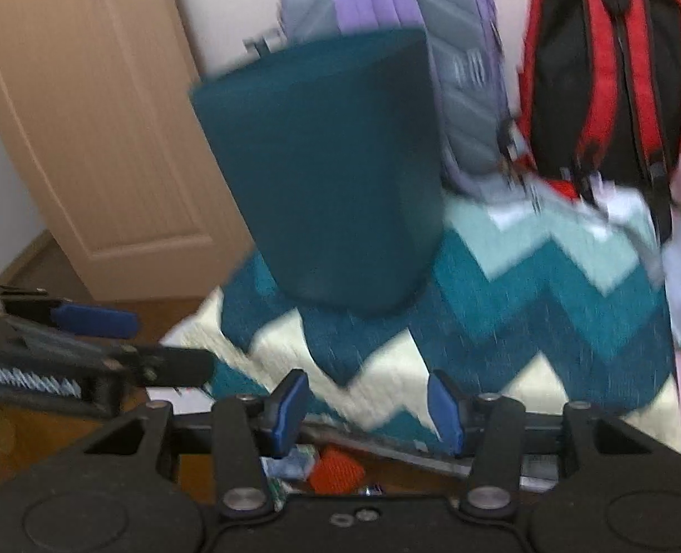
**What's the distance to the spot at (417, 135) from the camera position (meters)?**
0.39 m

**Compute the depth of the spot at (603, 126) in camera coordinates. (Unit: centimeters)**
48 cm

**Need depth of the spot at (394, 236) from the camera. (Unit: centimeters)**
42 cm

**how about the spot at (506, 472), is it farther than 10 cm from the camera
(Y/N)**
N

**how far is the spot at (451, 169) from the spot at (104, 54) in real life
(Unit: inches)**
33 in

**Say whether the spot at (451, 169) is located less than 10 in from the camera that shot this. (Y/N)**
N

